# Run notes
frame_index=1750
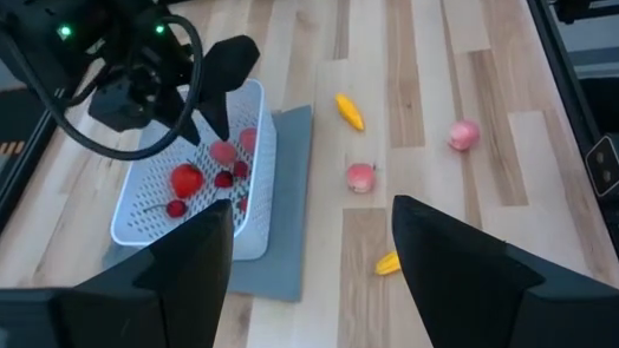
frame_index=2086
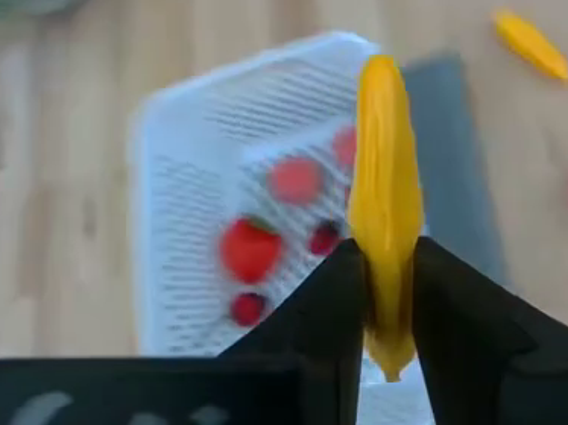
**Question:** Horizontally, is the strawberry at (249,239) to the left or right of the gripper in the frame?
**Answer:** left

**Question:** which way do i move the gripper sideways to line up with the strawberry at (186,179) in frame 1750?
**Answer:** left

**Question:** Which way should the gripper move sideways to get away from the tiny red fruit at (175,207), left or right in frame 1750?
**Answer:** right

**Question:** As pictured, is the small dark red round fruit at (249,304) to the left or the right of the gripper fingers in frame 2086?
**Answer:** left

